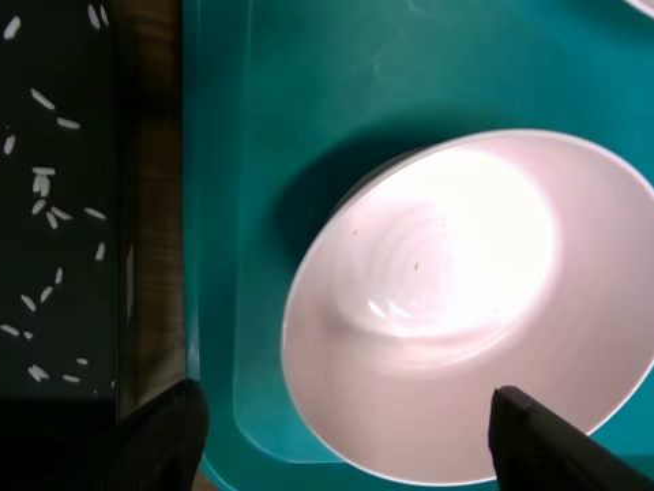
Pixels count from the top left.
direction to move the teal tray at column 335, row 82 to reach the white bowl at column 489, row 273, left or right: right
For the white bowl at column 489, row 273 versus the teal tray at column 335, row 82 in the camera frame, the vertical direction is down.
